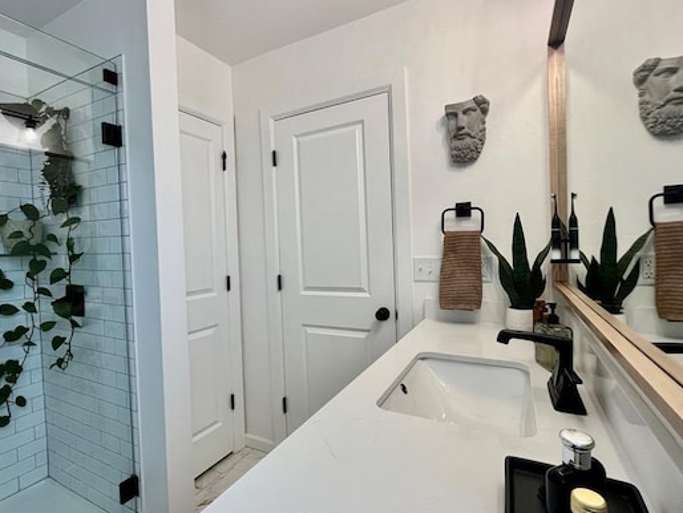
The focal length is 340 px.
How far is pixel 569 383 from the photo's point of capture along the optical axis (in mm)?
789

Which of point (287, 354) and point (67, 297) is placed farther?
point (287, 354)

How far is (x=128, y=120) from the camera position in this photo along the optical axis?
4.69ft

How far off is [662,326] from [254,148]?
2.08 metres

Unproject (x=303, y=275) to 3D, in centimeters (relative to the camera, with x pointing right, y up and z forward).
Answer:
(-23, -12, 205)

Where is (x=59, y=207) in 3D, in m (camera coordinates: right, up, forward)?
(-1.41, 0.24, 1.66)

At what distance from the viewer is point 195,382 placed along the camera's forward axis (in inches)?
76.0

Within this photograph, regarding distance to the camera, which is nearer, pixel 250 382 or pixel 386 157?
pixel 386 157

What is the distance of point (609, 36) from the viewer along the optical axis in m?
0.85

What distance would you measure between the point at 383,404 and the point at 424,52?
5.39 feet

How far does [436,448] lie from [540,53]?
5.34ft

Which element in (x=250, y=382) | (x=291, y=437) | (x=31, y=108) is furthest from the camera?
(x=250, y=382)

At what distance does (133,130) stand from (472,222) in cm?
155

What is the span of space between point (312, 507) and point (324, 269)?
1520mm

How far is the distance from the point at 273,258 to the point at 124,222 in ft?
2.80

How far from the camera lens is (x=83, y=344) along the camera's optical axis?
5.37 ft

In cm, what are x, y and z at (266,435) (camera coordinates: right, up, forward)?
(-49, -115, 218)

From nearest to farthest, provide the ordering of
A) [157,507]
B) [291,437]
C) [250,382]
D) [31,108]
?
1. [291,437]
2. [157,507]
3. [31,108]
4. [250,382]

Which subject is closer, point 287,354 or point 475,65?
point 475,65

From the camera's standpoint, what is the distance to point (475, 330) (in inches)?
58.2

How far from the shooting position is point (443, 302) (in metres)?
1.58

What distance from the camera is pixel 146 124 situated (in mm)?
1374

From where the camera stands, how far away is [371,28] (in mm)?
1820
